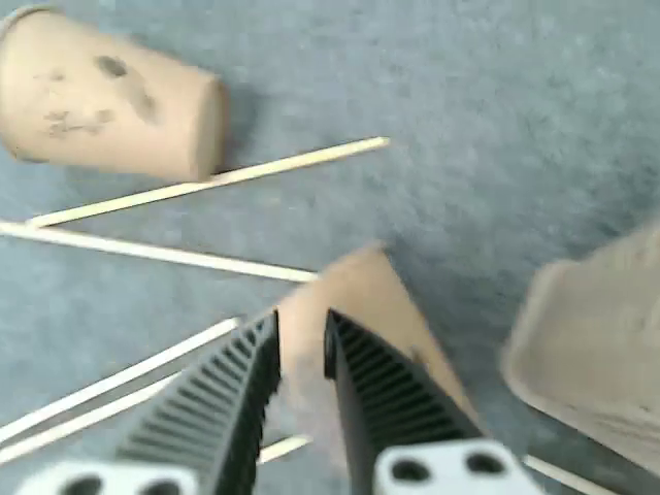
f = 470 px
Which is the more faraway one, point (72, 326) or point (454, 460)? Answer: Point (72, 326), I'd say.
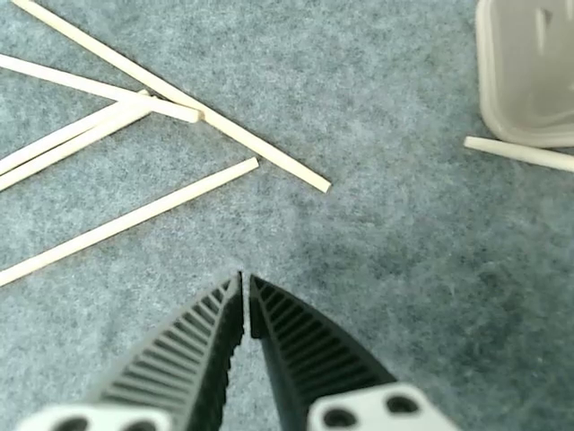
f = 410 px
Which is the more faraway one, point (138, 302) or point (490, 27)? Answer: Point (138, 302), I'd say.
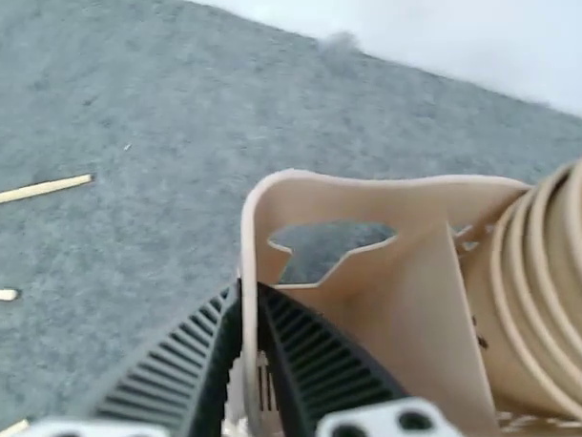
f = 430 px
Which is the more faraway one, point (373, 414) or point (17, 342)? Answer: Point (17, 342), I'd say.
